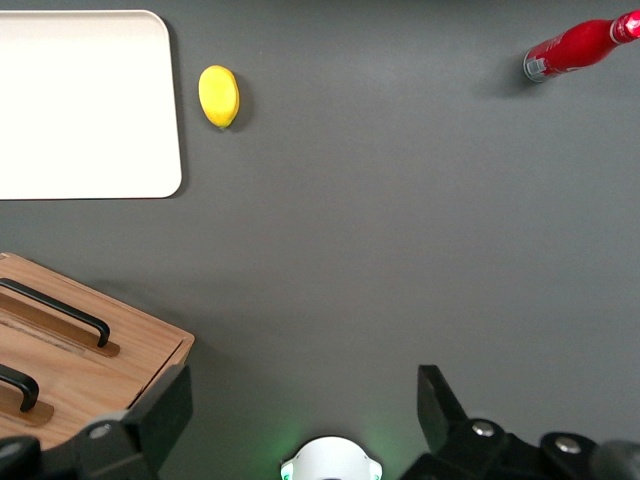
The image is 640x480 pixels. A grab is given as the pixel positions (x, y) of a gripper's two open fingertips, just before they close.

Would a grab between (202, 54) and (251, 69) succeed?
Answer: No

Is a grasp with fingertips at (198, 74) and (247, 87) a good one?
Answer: Yes

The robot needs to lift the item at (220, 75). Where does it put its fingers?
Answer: [[197, 97], [247, 99]]

